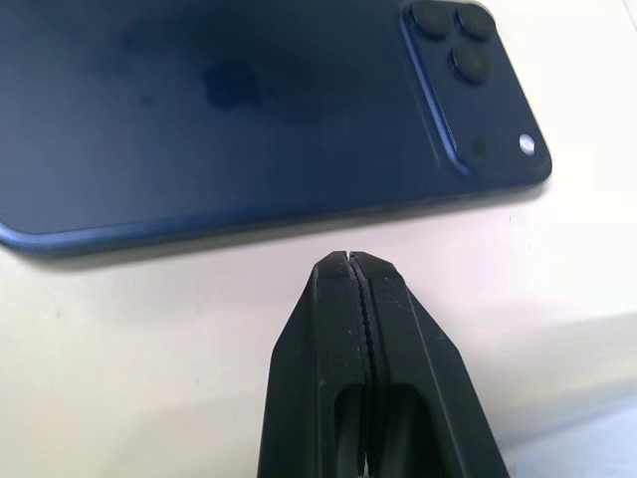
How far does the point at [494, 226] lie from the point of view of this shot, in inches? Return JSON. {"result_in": 5.4}
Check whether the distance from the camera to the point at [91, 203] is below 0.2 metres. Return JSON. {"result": true}
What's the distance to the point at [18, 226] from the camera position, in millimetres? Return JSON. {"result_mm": 89}
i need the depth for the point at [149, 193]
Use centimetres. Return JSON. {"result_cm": 9.6}
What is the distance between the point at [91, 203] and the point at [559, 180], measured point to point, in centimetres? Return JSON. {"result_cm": 16.0}
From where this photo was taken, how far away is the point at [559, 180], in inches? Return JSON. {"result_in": 6.0}
